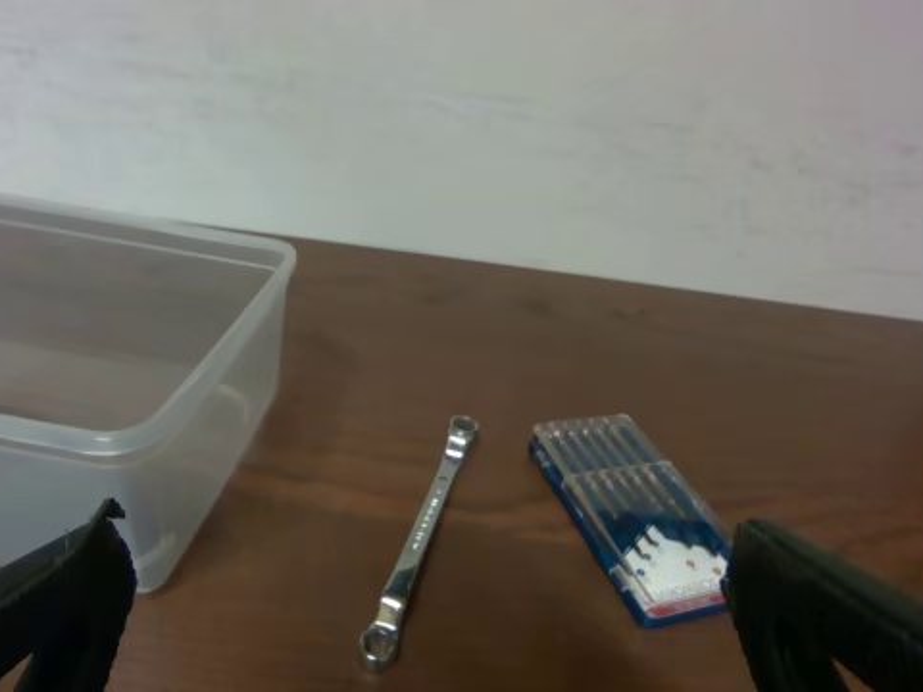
Query: Looking at the image, how far left or right of the fingertips is the silver wrench?
Result: Left: 1.9 centimetres
Query: In the direction the gripper is pointing, how far off is the container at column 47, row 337?
Result: 30.3 centimetres
Query: Does the end effector need a leftward or rightward shift to align with the container?
Result: Left
Query: Along the approach vector, what's the offset from the TCP to the silver wrench?
Result: 11.6 centimetres
Query: up or down in the cam view to aim at the silver wrench
Result: Down
